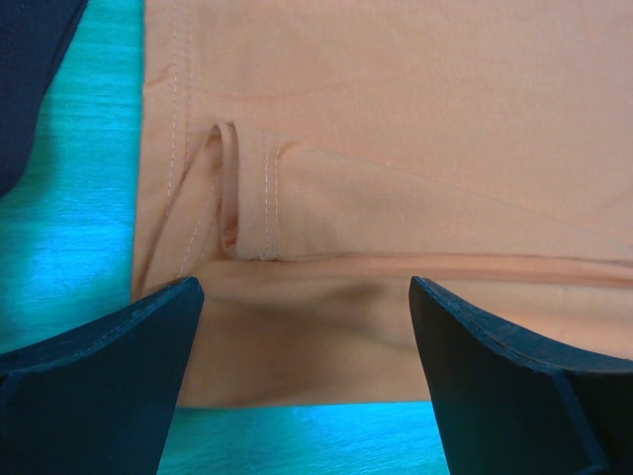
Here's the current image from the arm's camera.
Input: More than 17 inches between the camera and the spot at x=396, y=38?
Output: No
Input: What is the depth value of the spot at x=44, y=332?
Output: Roughly 5.5 inches
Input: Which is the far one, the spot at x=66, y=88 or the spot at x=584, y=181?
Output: The spot at x=584, y=181
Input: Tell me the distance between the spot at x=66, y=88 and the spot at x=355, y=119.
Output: Roughly 4.6 inches
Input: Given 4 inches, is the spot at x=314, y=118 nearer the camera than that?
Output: No
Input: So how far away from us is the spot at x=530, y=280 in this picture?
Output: Roughly 8.0 inches
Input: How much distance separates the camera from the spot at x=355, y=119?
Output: Roughly 7.1 inches
